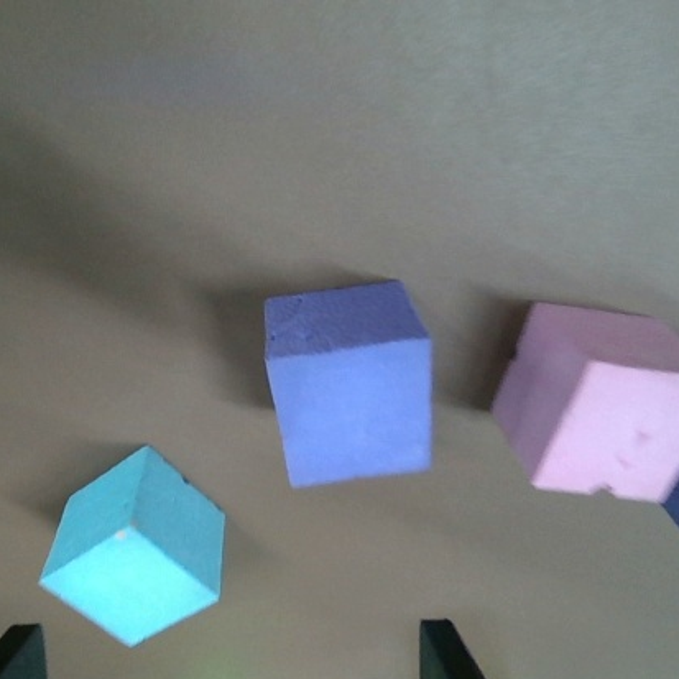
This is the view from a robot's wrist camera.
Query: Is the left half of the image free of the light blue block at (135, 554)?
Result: No.
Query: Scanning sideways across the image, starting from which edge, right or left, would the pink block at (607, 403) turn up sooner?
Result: Right.
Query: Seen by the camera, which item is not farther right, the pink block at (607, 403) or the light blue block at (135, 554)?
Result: The light blue block.
